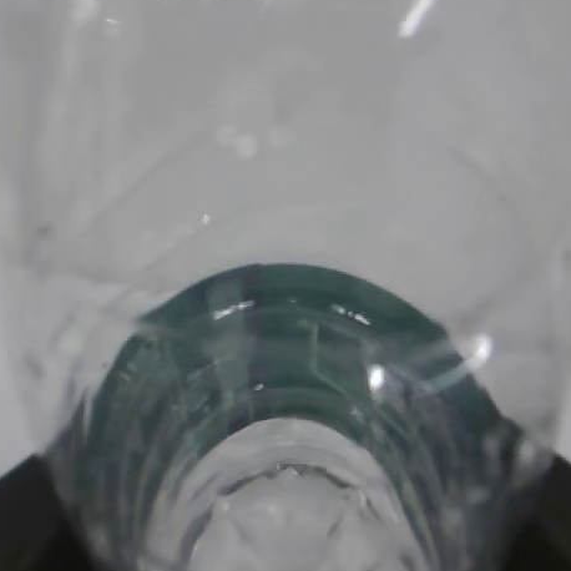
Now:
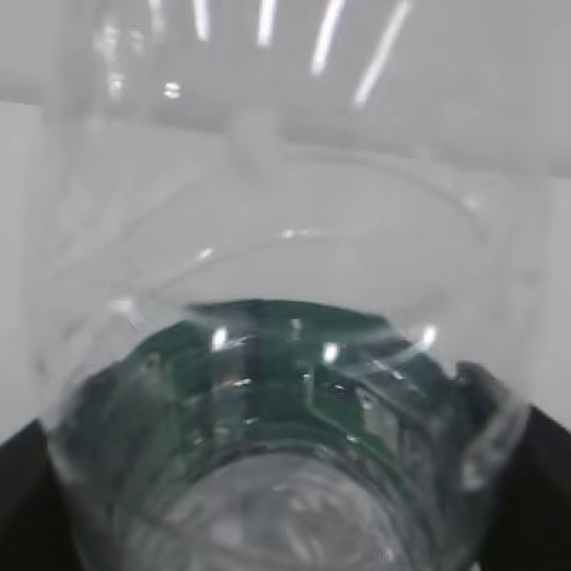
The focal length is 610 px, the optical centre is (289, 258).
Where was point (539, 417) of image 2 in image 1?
on the gripper
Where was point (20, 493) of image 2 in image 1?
on the gripper
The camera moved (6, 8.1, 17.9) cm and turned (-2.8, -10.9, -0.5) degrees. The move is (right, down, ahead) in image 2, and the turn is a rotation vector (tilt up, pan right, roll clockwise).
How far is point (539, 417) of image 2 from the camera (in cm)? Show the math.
In image 1: it moves with the camera, so can't triangulate
Estimated depth ≈ 9.6 cm
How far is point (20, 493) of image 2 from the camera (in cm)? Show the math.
In image 1: it moves with the camera, so can't triangulate
Estimated depth ≈ 7.6 cm
